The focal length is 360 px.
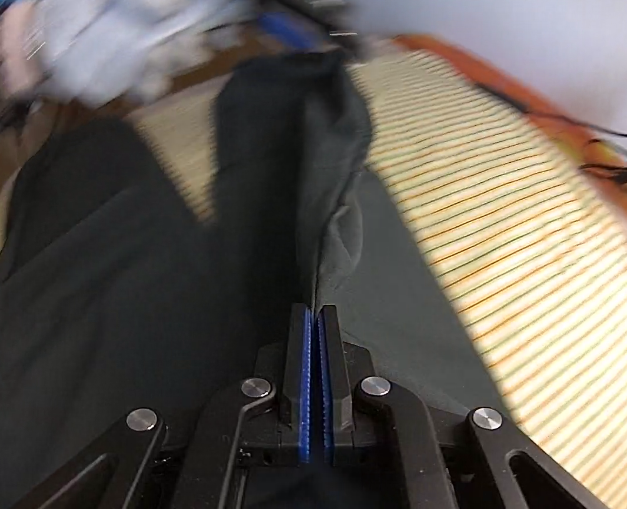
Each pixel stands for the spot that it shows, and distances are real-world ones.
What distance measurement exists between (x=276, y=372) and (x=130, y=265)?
6.49 inches

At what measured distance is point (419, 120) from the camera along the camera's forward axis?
0.946ft

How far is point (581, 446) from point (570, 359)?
5.2 centimetres

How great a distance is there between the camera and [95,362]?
0.176m

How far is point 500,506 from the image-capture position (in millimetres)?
46

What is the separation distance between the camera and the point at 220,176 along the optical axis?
0.257m

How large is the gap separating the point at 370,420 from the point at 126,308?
174 mm

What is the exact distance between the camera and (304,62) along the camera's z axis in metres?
0.288

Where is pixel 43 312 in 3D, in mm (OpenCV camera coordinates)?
(-182, 44, 196)

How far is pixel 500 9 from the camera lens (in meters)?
0.322

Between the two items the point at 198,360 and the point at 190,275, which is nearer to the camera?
the point at 198,360

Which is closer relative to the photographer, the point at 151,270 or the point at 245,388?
the point at 245,388

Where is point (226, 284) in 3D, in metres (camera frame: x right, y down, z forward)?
(-0.048, 0.017, 0.200)

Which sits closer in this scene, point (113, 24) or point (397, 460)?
point (397, 460)

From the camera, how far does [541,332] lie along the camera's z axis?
6.83 inches

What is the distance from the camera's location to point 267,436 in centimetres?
7.0

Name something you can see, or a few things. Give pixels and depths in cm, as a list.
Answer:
- striped yellow cover (540,252): 20.2 cm

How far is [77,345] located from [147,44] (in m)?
0.178
